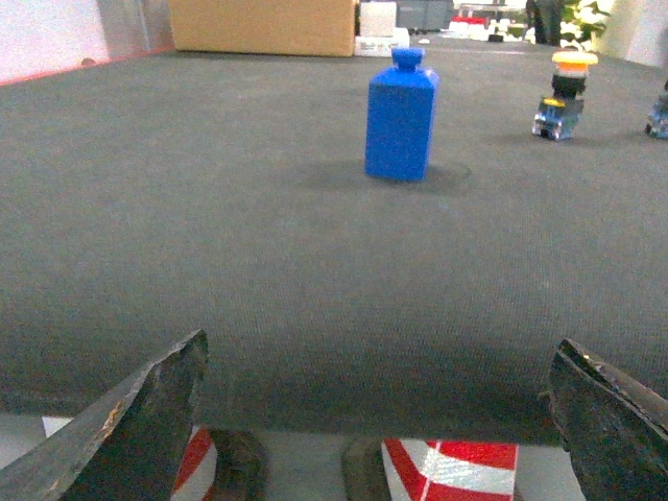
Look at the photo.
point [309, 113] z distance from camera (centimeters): 52.4
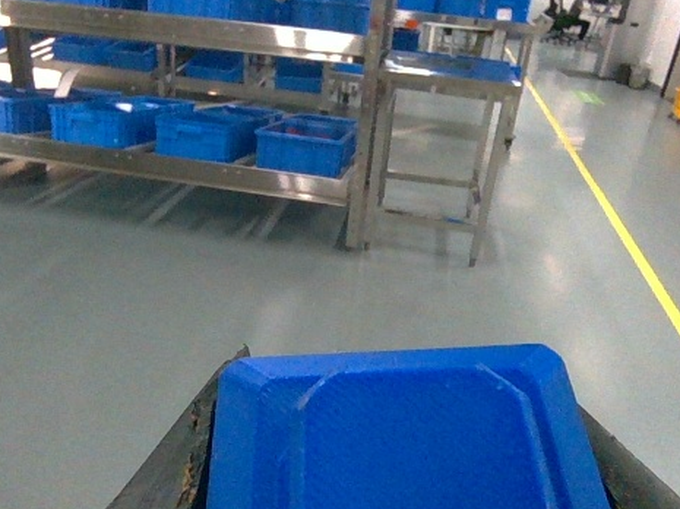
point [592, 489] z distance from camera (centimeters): 6.6
